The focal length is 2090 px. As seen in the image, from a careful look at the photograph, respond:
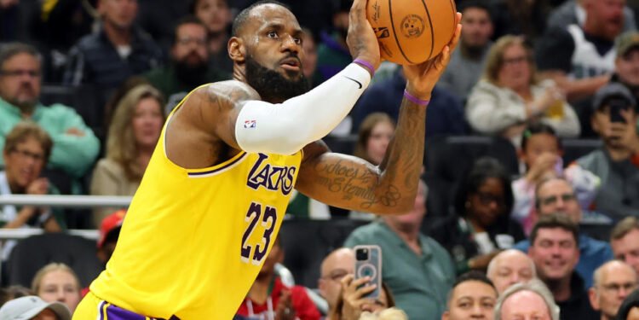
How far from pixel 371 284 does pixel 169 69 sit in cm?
698

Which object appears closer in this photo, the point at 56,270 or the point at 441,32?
the point at 441,32

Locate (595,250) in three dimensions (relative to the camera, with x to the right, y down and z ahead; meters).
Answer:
(2.07, 0.68, 15.70)

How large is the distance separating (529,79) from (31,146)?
5.68 m

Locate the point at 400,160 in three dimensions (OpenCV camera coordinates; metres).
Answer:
(0.35, 0.00, 8.92)

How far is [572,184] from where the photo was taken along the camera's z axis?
1719cm

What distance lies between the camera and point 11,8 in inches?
789

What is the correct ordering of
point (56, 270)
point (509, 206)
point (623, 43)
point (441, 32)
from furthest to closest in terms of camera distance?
point (623, 43), point (509, 206), point (56, 270), point (441, 32)

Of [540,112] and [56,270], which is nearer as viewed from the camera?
[56,270]

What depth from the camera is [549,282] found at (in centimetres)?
1459

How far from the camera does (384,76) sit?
63.5ft

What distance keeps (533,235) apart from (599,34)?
634cm

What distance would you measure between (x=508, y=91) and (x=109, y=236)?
5.68m

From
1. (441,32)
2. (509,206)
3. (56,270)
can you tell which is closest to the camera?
(441,32)

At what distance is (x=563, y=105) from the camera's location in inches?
758

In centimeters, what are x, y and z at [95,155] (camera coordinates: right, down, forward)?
(-177, -3, 1648)

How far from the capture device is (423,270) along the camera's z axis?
1484 cm

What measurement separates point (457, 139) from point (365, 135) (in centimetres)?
146

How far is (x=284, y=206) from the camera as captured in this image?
8641mm

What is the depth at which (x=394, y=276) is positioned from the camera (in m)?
14.5

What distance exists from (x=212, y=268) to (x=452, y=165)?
9678 mm

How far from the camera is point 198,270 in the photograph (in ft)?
26.5

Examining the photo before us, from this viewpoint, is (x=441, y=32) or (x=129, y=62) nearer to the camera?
(x=441, y=32)
